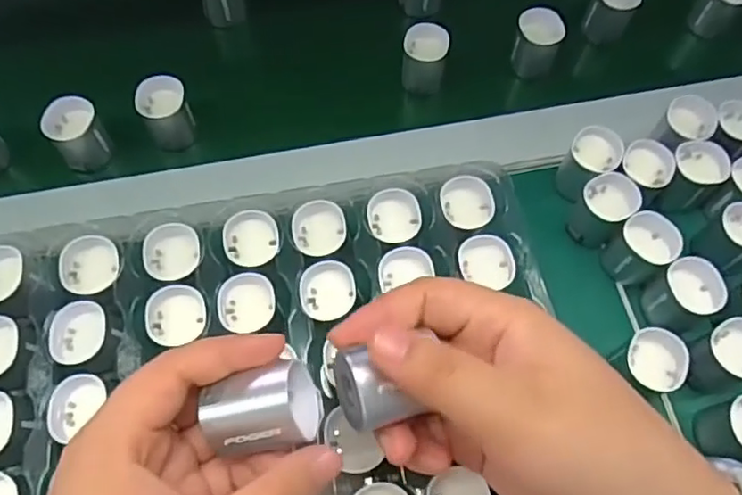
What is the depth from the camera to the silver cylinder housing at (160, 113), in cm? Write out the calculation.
Opposite edges: (154, 75), (177, 151)
Actual size parallel to the image plane ~ 4.9 cm
Size in pixels = sqrt((177 - 154)**2 + (151 - 75)**2) = 79 px
Focal length ~ 620 px
Distance from the camera = focal length * actual size / size in pixels = 620 * 4.9 / 79 = 38.5 cm
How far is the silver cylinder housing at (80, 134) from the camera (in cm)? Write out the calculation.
Opposite edges: (58, 97), (92, 172)
Actual size parallel to the image plane ~ 5.0 cm
Size in pixels = sqrt((92 - 58)**2 + (172 - 97)**2) = 82 px
Distance from the camera = focal length * actual size / size in pixels = 620 * 5.0 / 82 = 37.8 cm
